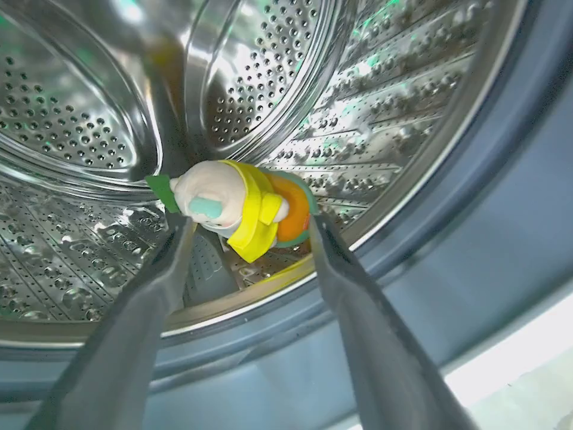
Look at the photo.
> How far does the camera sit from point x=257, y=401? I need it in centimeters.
16.5 centimeters
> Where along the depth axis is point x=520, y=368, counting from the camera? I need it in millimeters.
206 millimeters
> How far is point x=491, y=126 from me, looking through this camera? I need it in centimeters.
16.1 centimeters
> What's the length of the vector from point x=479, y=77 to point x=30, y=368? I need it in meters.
0.275 meters
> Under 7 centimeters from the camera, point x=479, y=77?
No
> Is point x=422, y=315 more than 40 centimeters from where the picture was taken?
No
